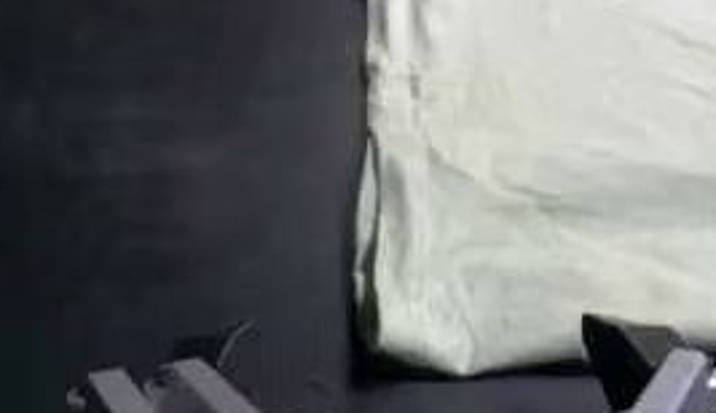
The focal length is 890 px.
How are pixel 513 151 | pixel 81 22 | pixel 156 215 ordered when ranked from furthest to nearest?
1. pixel 81 22
2. pixel 513 151
3. pixel 156 215

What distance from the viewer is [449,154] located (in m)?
0.309

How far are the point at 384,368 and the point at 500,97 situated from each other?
0.456ft

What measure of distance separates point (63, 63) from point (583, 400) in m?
0.222

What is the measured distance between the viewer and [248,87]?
0.334m

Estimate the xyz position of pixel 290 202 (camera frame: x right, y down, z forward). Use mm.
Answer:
(-22, -2, 288)

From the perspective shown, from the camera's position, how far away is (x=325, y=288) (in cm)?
26.2

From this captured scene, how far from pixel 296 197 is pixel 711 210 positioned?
0.465ft

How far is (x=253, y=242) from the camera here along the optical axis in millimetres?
272

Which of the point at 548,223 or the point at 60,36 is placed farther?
the point at 60,36

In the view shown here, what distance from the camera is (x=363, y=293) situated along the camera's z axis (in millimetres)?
259

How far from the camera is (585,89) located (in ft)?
1.156

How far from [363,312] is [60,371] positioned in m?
0.081

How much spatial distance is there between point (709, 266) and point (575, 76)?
0.362ft

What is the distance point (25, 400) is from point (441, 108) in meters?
0.178

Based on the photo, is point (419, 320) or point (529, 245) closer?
point (419, 320)

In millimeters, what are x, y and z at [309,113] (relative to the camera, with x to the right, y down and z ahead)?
(-18, -34, 325)

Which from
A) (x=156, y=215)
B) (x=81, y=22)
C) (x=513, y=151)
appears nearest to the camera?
(x=156, y=215)

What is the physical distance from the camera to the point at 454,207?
288 mm

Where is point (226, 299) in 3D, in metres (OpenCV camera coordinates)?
(-0.037, 0.026, 0.255)

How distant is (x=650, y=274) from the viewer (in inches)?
10.79

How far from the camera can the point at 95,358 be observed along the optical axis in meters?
0.234
